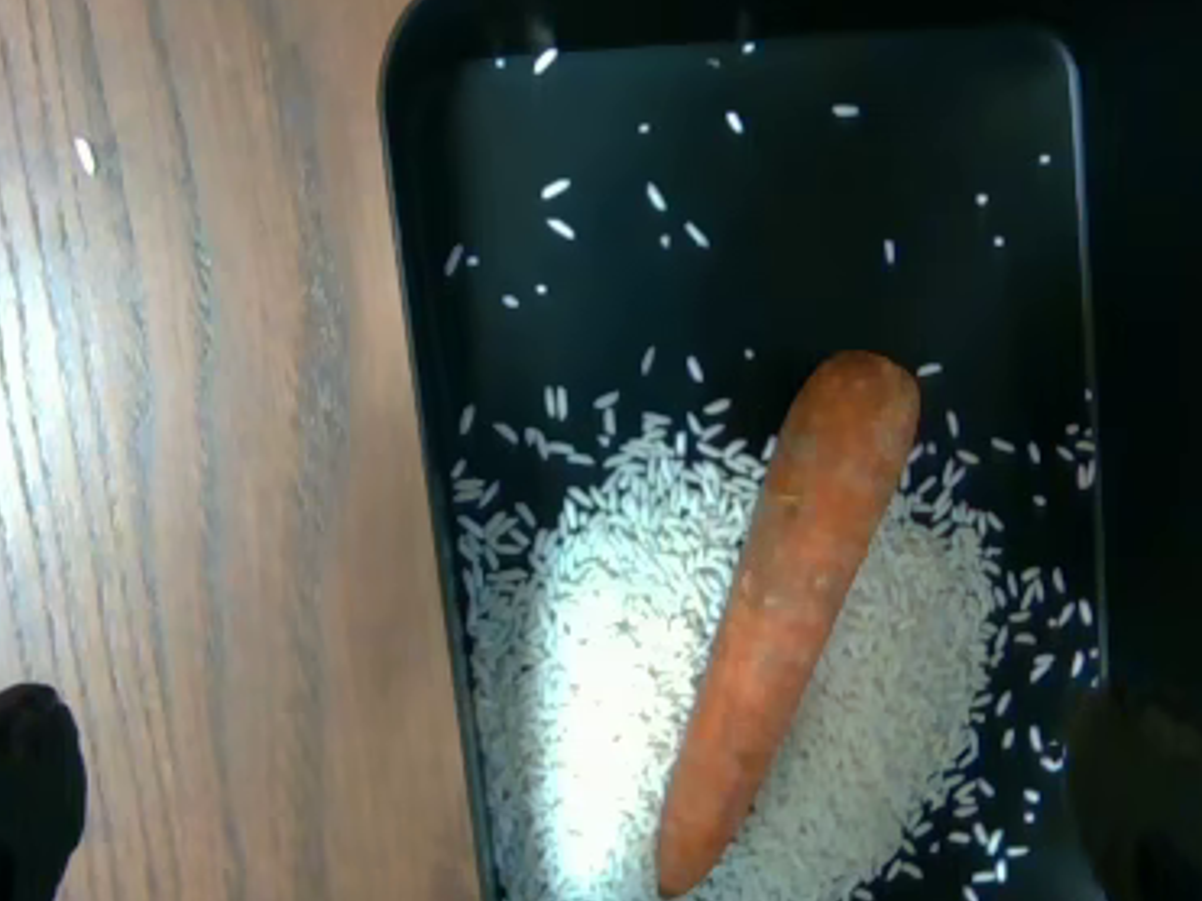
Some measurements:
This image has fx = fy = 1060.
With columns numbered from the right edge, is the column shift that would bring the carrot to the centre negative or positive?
Positive
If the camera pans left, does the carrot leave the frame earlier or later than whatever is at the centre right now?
Earlier
